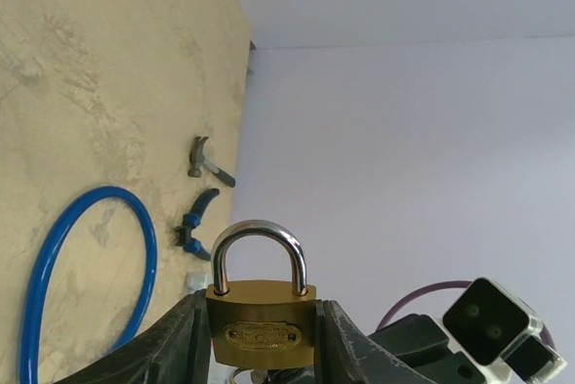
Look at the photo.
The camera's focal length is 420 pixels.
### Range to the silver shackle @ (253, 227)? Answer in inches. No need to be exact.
5 in

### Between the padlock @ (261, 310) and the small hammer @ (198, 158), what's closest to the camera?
the padlock

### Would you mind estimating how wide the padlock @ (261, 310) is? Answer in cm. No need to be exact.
4 cm

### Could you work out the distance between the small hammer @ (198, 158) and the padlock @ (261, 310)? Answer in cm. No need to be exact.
51 cm

